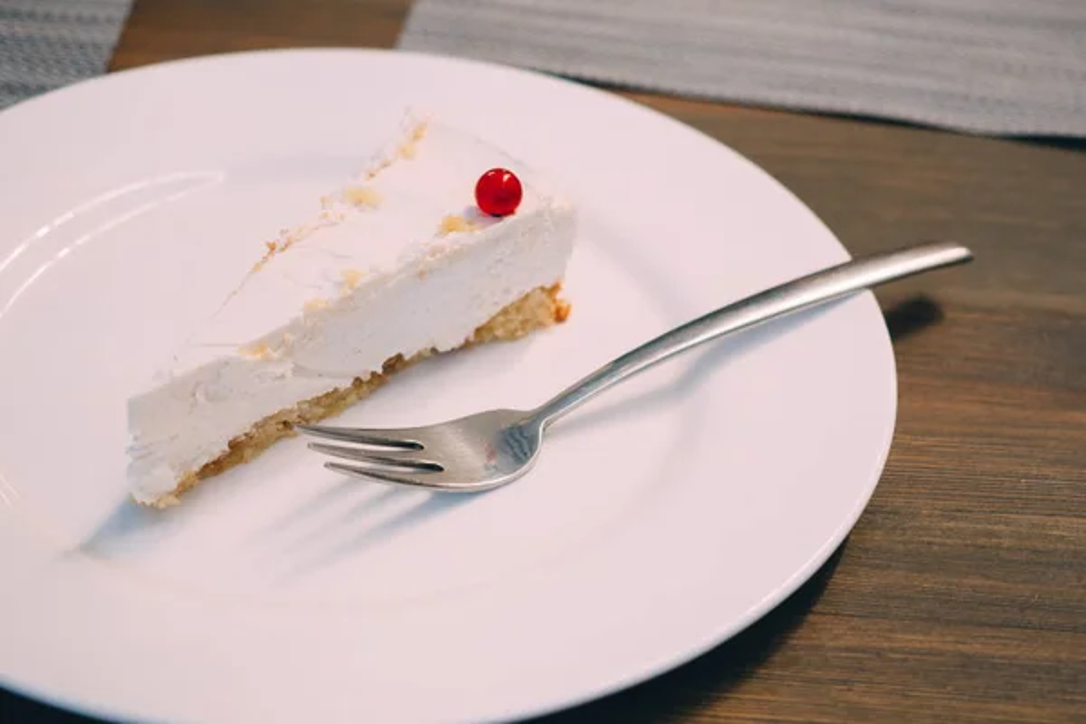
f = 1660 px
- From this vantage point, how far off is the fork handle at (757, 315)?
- approx. 345 millimetres
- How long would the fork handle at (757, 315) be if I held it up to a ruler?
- approx. 97 millimetres
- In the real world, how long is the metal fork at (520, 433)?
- approx. 134 millimetres
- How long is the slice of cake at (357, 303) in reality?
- approx. 105 millimetres
